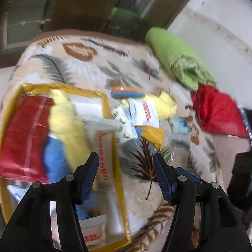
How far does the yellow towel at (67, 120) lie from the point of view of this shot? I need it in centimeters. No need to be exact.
15 cm
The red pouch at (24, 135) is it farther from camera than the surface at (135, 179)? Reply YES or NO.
NO
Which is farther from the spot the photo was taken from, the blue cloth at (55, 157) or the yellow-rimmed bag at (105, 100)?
The yellow-rimmed bag
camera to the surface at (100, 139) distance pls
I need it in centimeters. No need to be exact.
18 cm
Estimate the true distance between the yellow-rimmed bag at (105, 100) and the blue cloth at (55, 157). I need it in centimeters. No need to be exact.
15 cm
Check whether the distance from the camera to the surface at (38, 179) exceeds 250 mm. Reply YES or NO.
NO
